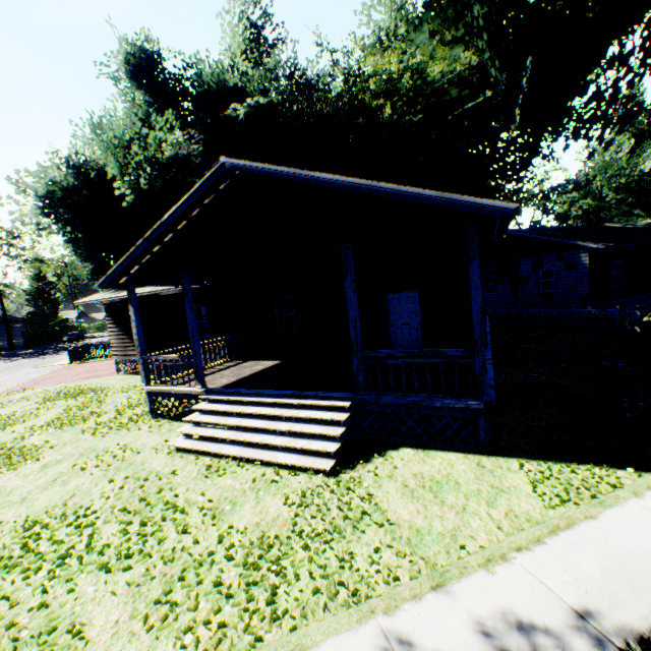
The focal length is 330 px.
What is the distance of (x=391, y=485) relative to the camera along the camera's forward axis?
566 centimetres

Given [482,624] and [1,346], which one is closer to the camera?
[482,624]

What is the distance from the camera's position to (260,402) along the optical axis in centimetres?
873

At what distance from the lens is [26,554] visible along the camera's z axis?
15.8ft

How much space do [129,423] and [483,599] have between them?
10.6 meters

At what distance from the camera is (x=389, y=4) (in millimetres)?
22141

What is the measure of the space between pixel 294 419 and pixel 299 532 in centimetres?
299

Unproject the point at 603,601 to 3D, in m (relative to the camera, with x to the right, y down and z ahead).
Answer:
(2.76, 2.74, 3.23)

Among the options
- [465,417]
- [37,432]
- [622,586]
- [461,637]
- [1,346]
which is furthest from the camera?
[1,346]

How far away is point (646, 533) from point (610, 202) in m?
63.4

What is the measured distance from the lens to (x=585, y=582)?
136 inches

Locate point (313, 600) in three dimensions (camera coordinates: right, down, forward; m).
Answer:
(-0.13, 3.11, 3.68)

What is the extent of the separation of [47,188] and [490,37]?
2607 cm

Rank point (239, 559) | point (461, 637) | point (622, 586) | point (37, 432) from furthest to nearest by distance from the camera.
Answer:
point (37, 432) > point (239, 559) > point (622, 586) > point (461, 637)

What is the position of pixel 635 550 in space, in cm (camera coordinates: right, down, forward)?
(357, 260, 375)

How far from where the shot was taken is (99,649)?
3395mm

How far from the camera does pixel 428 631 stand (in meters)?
3.13

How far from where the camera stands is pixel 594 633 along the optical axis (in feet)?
9.70

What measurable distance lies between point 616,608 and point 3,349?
80.9 m

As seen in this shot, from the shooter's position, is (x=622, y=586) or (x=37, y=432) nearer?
(x=622, y=586)

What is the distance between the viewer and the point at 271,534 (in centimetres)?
479

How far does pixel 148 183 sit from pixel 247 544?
1853 cm

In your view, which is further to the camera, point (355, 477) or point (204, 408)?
point (204, 408)
